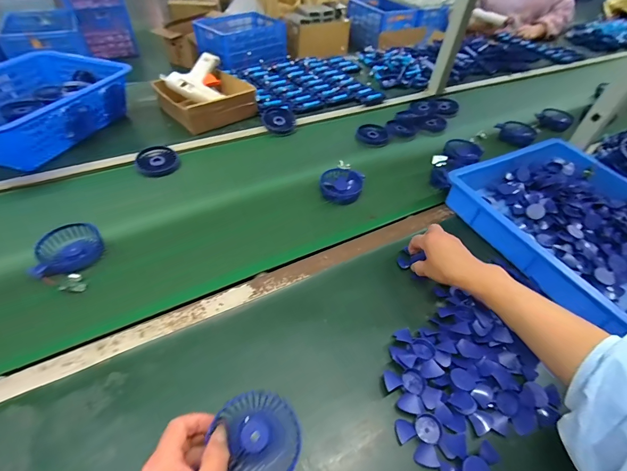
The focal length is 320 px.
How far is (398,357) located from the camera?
429 millimetres

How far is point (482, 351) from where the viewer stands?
447mm

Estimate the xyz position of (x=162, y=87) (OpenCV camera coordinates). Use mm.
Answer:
(-405, -398, 868)

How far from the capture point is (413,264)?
1.742ft

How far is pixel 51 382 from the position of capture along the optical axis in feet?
1.311

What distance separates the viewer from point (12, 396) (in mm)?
388

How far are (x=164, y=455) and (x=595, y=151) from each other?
1042 mm

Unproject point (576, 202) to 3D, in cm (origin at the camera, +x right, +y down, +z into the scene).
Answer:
(50.9, -6.4, 62.5)

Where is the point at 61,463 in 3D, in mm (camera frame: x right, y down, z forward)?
(-269, 243, 345)

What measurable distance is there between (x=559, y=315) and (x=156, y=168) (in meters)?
0.756

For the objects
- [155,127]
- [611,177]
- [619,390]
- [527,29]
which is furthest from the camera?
[527,29]

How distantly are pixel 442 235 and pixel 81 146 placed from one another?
83.4 centimetres

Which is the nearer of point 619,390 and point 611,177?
point 619,390

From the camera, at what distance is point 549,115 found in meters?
0.969

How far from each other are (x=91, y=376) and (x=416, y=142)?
867mm

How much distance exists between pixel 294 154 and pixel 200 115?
0.243 meters

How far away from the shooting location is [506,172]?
27.34 inches

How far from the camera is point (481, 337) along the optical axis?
45.2 centimetres

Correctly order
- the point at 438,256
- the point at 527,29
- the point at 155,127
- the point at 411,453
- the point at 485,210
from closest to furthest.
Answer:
1. the point at 411,453
2. the point at 438,256
3. the point at 485,210
4. the point at 155,127
5. the point at 527,29

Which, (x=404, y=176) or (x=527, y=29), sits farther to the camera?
(x=527, y=29)

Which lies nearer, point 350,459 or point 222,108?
point 350,459

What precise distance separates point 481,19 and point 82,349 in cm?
186.7

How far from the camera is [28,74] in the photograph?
81.6 cm
